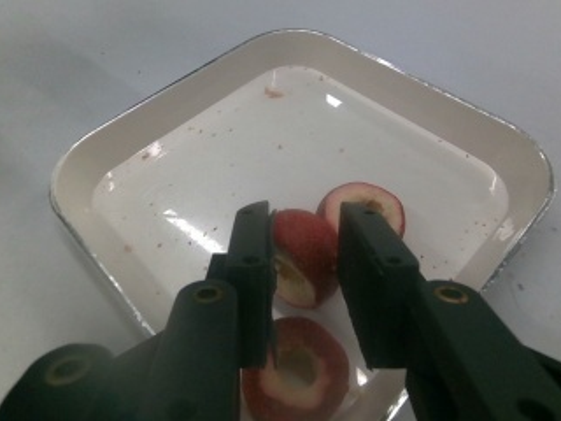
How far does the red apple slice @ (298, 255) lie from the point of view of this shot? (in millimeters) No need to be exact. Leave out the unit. 100
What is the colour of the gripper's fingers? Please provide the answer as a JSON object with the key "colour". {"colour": "black"}
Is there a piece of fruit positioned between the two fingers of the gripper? Yes, there is.
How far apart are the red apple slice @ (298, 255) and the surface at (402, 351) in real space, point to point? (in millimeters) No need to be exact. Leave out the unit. 36
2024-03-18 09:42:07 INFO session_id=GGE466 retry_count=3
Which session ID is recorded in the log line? The session ID recorded in the log line is GGE466.
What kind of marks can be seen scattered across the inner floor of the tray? Small brownish specks and crumbs are scattered across it.
